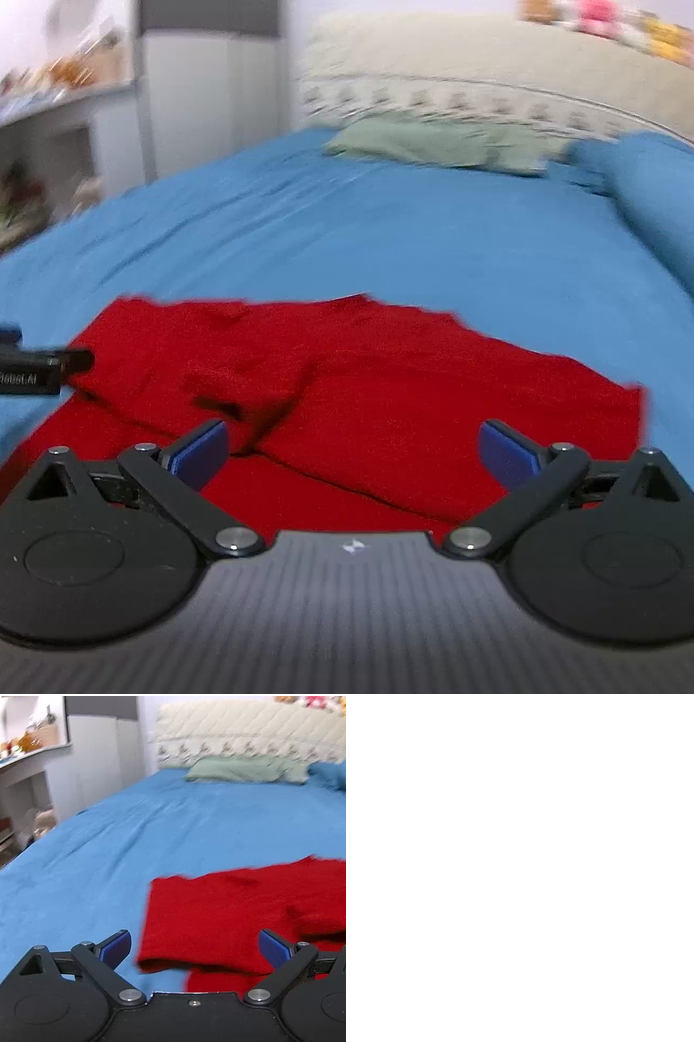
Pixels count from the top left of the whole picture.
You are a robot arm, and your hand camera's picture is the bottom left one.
Which one is more in the foreground, the small red knit garment located at (270, 914) or the cream headboard located at (270, 733)? Reply in plain English.
Of the small red knit garment located at (270, 914) and the cream headboard located at (270, 733), nearest the camera position is the small red knit garment.
Let me know how far beyond the blue bed sheet located at (110, 844) the green pillow located at (244, 769) sits along the viewing direction. Reply in plain English.
Along the optical axis, the green pillow located at (244, 769) is offset behind the blue bed sheet located at (110, 844) by 21.8in.
Distance from camera to the point at (20, 817): does it exceed 73in? (Y/N)
N
How far off is the point at (167, 948) from whoever took this picture? Reply in plain English.
Looking through the camera, the point at (167, 948) is about 8.1in away.
Is the point at (308, 761) less than 93in out from the lens? (Y/N)
Y
What depth would a depth sensor at the camera report for the point at (323, 881)? Reply in plain English.
The camera sees the point at (323, 881) at a depth of 10.5in.
How far is the point at (48, 738) from me, looking through this camera? Reply in plain English.
The depth of the point at (48, 738) is 31.9in.
Give me the range from the camera to the point at (211, 848). Reply in plain English.
The scene depth at the point at (211, 848) is 15.7in.
